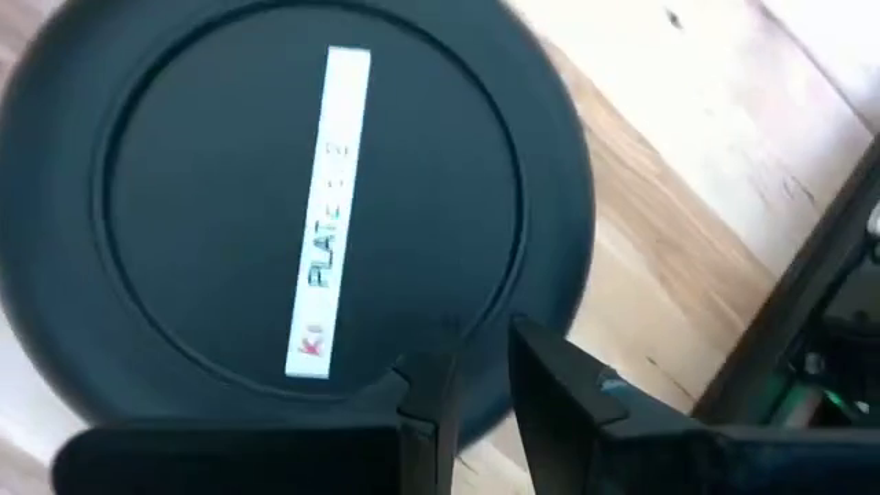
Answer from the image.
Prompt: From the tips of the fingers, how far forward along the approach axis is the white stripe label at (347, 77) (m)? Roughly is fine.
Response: Approximately 0.05 m.

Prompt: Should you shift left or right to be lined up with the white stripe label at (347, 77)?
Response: Should be left.

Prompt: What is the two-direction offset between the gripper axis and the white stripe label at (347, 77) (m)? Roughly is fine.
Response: It's 0.04 m left and 0.06 m up in the gripper's frame.

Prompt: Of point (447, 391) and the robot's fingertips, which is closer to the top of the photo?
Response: The robot's fingertips are nearer the top of the photo than point (447, 391).

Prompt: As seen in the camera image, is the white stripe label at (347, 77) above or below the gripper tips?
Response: The white stripe label at (347, 77) appears above the gripper tips in the camera image.

